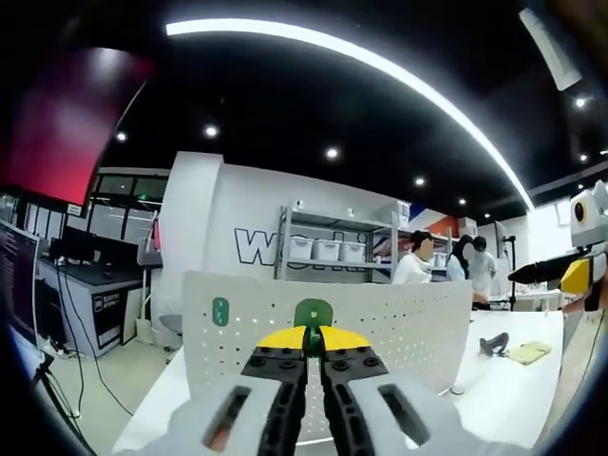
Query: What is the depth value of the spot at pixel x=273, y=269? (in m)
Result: I'd estimate 2.66 meters.
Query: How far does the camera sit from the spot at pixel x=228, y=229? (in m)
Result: It's about 2.57 meters away.
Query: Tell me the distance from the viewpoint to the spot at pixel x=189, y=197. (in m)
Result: Looks like 2.20 meters.
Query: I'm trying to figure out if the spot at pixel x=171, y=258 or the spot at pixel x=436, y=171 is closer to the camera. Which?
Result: the spot at pixel x=171, y=258
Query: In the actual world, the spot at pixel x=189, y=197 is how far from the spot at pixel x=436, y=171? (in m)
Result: About 3.97 meters, straight-line.
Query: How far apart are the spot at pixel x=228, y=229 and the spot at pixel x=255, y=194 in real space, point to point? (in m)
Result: Around 0.63 meters, point to point.
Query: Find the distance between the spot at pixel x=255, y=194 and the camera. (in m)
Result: Depth: 2.76 meters.
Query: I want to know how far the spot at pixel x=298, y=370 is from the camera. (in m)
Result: 0.06 meters.
